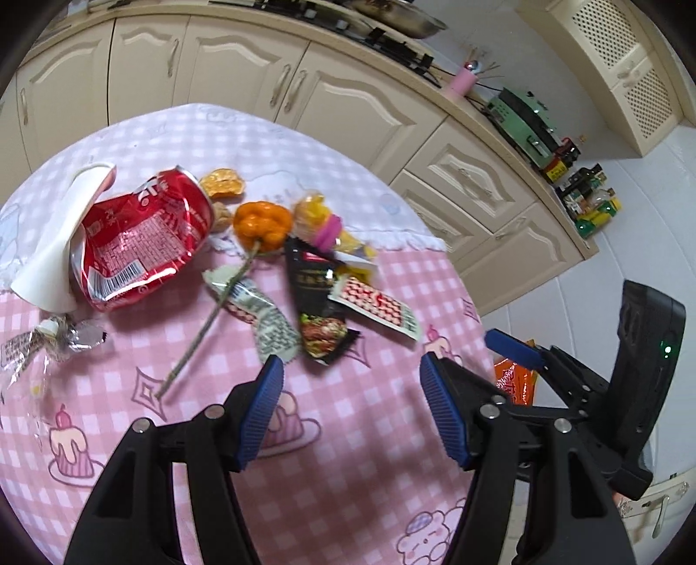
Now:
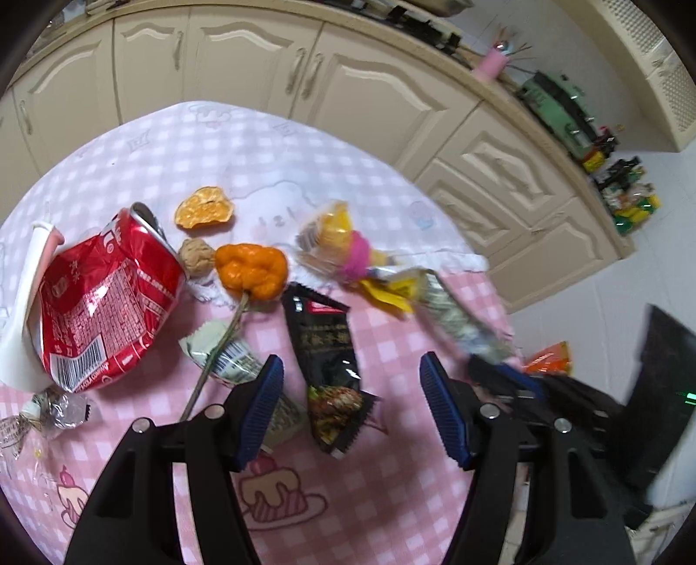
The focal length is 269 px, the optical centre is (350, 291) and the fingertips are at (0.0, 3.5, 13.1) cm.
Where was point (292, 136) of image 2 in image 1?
[286, 138]
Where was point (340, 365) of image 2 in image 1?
[328, 301]
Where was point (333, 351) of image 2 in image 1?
[323, 291]
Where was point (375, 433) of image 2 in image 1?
[359, 365]
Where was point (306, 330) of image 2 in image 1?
[302, 272]
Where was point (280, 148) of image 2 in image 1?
[277, 147]
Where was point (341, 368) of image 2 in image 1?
[329, 304]
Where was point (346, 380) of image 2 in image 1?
[333, 313]
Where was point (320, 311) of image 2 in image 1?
[313, 259]
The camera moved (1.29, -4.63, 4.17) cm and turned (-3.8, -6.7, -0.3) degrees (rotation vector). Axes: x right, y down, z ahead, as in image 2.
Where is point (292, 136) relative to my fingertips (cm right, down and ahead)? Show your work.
Match in image 1: (286, 138)
Lens distortion: too large to triangulate
Depth ~ 21.6 cm
Right of the camera ~ -5.4 cm
Down from the camera ~ -14.4 cm
From the fingertips = (right, down, depth) - fingertips = (-5.4, -14.4, 21.6) - (0.0, 3.5, 13.1) = (-5.4, -17.9, 8.5) cm
Between the fingers? no
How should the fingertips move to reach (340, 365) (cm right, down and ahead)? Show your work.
Match in image 1: (328, 301)
Lens distortion: small
Corrected for the turn = (328, 301) rotated by (3.8, 6.7, 0.3) degrees = (360, 283)
Disparity in y = 283 - 365 = -82 px
Pixels from centre = 283 - 291 = -8 px
Depth = (focal length * move down - pixels from centre * move ahead) / disparity = (269 * (-4.63) - (-8) * 4.17) / (-82) = (-1245.47 - (-33.36)) / (-82) = -1212.11 / (-82) = 14.8 cm
Right of the camera = (x - centre x) * depth / focal length = (340 - 350) * 14.8 / 269 = -0.6 cm
Down from the camera = (y - centre y) * depth / focal length = (365 - 291) * 14.8 / 269 = 4.1 cm
From the fingertips = (right, down, depth) - fingertips = (-0.6, 4.1, 14.8) - (0.0, 3.5, 13.1) = (-0.6, 0.6, 1.7) cm
Between the fingers? no
